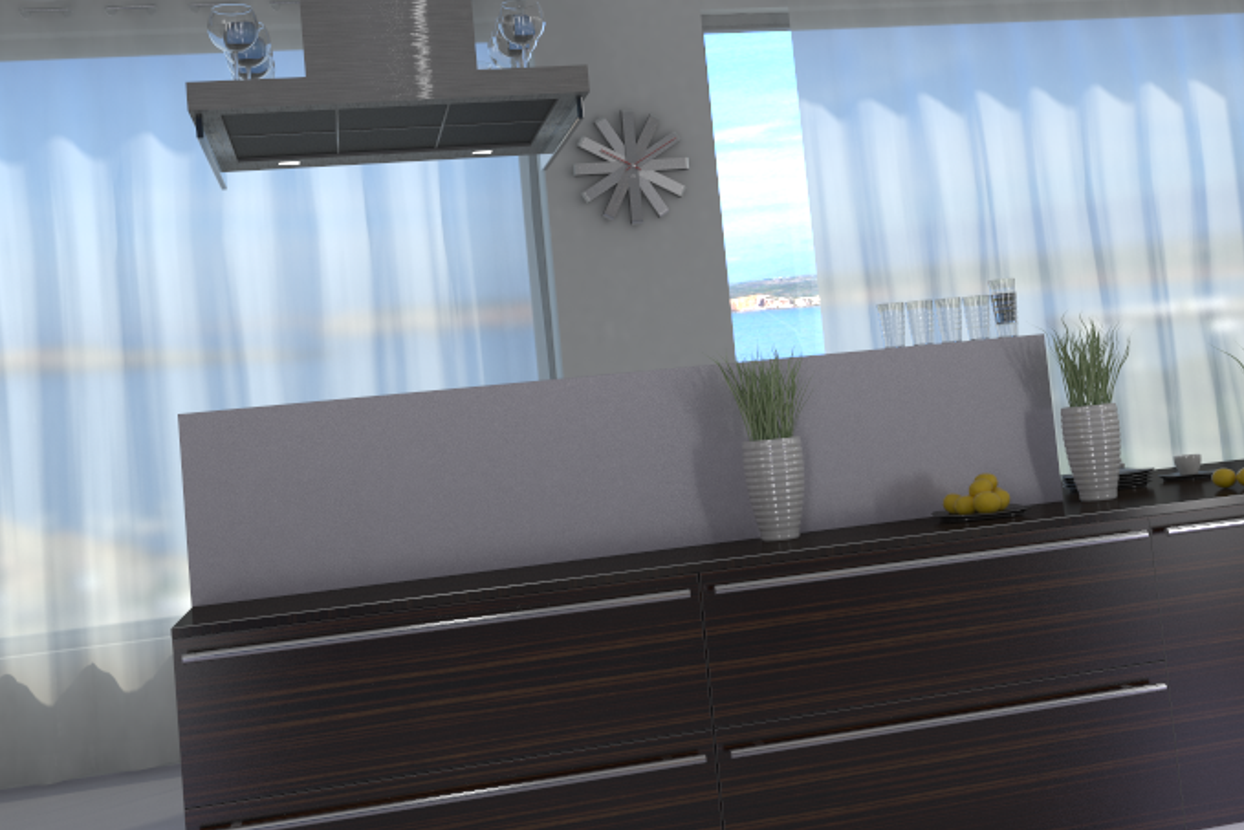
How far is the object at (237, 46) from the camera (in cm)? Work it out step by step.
Edge pixels: (214, 5), (254, 76)
Physical size ≈ 20.6 cm
Apparent size = √((254 - 214)² + (76 - 5)²) = 81 px
Focal length ≈ 1620 px
Depth = focal length · physical size / apparent size = 1620 · 20.6 / 81 = 412.0 cm
